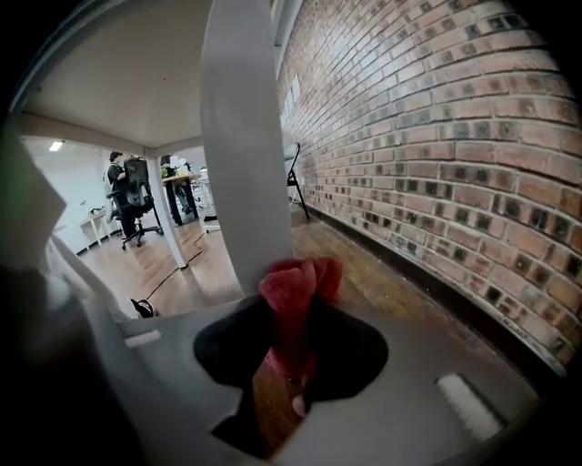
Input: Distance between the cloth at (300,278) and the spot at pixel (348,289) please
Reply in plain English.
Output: The distance from the cloth at (300,278) to the spot at pixel (348,289) is 20.0 inches.
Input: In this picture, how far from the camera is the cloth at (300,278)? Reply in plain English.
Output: The z-distance from the camera to the cloth at (300,278) is 3.7 inches.
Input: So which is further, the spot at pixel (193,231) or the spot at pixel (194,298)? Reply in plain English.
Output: Seen from the camera, of the spot at pixel (193,231) and the spot at pixel (194,298) the further one is the spot at pixel (193,231).
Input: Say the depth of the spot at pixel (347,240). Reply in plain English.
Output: The camera is separated from the spot at pixel (347,240) by 35.2 inches.
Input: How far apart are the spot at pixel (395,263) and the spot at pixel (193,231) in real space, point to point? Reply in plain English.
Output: The spot at pixel (395,263) and the spot at pixel (193,231) sit about 78.2 inches from each other.
